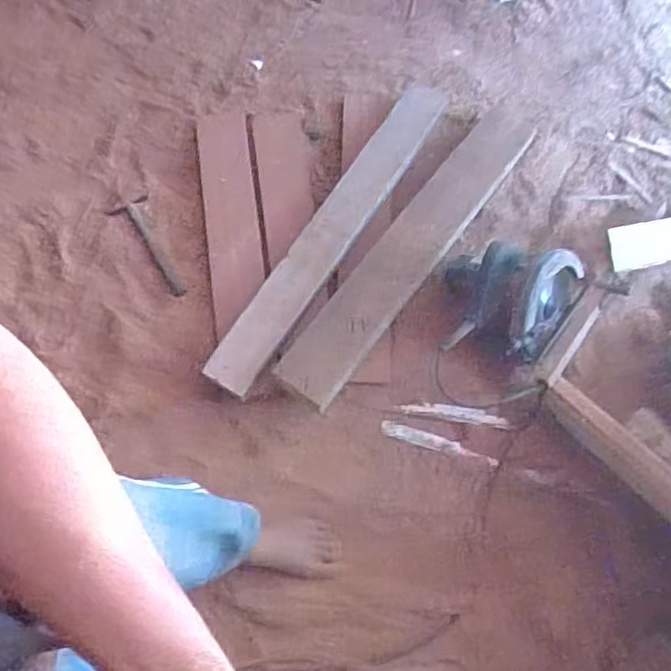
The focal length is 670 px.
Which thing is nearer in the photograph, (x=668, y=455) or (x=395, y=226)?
(x=668, y=455)

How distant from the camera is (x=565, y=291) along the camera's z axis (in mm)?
1133

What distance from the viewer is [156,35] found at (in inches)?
56.68

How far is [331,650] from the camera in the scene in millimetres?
1126

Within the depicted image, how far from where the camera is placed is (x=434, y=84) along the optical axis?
4.249ft

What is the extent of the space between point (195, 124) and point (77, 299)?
1.402 ft

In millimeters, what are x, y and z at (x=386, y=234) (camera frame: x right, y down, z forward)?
(90, -179, 1192)

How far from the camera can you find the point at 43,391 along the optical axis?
0.325 m

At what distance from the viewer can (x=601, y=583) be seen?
1078 mm

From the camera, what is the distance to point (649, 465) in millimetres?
1075

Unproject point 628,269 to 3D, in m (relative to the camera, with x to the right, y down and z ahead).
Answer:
(0.503, -0.113, 1.155)

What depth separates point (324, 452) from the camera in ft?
4.019

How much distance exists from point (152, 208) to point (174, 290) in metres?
0.180

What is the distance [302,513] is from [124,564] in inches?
34.68

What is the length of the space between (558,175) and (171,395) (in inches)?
32.50

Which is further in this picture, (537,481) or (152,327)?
(152,327)

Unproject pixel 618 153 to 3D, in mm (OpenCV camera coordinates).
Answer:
(523, -337, 1241)

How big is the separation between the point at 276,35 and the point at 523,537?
106.9 cm

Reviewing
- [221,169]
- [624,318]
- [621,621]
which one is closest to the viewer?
[621,621]

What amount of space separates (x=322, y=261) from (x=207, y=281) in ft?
0.784

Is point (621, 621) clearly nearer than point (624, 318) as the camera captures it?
Yes

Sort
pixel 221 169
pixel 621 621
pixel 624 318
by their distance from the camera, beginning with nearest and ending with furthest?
pixel 621 621 → pixel 624 318 → pixel 221 169

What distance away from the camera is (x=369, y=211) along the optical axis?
1.247 metres
